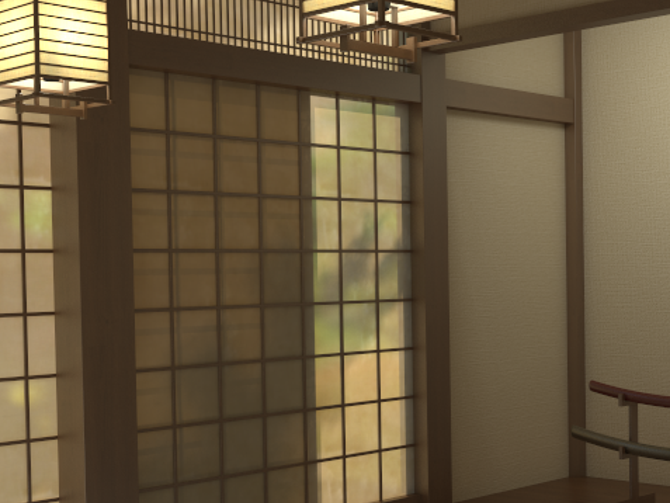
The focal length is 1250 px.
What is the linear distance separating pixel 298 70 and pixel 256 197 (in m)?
0.62

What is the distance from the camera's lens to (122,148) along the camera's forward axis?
16.6 ft

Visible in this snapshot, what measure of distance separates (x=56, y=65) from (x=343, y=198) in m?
2.98

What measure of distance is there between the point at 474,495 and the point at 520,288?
1.20m

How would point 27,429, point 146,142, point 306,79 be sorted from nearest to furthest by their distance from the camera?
point 27,429 → point 146,142 → point 306,79

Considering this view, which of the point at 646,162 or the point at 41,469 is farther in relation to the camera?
the point at 646,162

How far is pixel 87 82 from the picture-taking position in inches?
127

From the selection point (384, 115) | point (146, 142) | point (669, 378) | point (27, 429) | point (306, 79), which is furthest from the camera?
point (669, 378)

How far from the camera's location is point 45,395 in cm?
500

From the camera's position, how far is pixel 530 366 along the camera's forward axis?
23.2ft

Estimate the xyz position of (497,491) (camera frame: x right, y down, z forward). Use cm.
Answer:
(91, 133, 684)

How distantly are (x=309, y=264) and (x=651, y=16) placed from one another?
1.92 m

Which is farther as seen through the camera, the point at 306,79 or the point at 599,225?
the point at 599,225

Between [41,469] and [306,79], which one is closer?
[41,469]

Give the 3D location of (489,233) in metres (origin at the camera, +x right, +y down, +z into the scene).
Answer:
(0.85, -0.10, 6.83)

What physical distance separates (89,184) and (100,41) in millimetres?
1728

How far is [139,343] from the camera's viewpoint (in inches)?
205

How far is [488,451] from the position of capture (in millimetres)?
6786

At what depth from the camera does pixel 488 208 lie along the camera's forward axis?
683 cm

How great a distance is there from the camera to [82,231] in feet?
16.1

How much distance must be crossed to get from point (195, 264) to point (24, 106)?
224 cm

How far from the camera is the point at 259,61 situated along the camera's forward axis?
5.59 m

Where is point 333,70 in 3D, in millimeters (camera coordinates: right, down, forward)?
(-5, -847, 5917)
